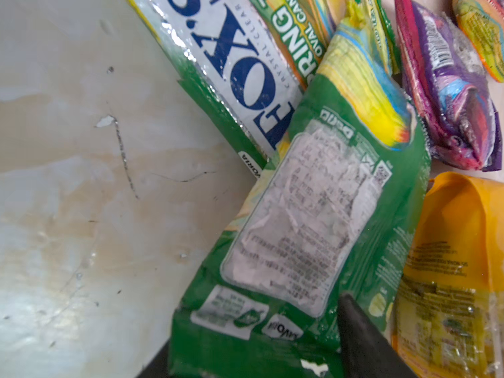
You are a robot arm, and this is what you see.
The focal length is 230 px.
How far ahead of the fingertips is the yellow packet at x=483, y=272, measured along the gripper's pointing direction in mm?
29 millimeters

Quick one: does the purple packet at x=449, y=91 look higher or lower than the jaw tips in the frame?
higher

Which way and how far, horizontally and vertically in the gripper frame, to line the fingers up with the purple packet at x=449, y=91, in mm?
right 113 millimeters; up 69 millimeters

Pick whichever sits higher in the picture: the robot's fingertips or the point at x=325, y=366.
the robot's fingertips

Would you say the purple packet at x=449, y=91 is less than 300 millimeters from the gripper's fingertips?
yes

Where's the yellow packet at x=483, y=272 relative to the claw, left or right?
right

